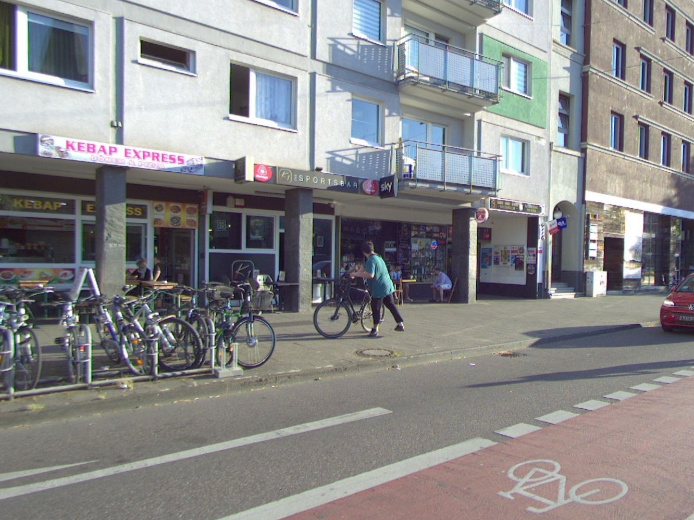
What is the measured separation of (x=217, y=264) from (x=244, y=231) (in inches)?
47.6

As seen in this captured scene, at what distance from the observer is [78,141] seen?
412 inches

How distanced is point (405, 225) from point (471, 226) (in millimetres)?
2537

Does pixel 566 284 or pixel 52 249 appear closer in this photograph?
pixel 52 249

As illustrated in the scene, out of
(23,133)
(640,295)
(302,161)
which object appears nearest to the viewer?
(23,133)

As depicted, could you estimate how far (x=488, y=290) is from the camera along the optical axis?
2133cm

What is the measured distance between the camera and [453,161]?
15.1m

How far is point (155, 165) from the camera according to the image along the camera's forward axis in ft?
36.8

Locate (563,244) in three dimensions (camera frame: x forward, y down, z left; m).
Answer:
(21.33, -0.65, -9.24)

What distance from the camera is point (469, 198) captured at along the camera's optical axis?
1671 centimetres

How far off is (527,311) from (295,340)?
26.7 feet

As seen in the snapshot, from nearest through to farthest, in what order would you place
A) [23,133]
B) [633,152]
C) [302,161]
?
[23,133]
[302,161]
[633,152]

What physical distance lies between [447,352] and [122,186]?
919 centimetres

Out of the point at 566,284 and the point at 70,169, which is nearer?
the point at 70,169

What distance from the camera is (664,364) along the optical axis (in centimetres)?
766

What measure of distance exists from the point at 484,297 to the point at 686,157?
1772 cm

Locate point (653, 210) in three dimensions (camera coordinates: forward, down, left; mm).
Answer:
(25008, -2429, -15609)

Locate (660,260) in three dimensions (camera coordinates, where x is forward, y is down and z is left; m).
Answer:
(26.23, -0.02, -16.80)

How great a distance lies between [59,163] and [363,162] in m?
7.04

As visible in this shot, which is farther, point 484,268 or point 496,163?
point 484,268

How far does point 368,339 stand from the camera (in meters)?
9.45

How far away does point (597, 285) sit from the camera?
20.8 metres

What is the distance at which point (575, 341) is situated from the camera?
34.0 ft
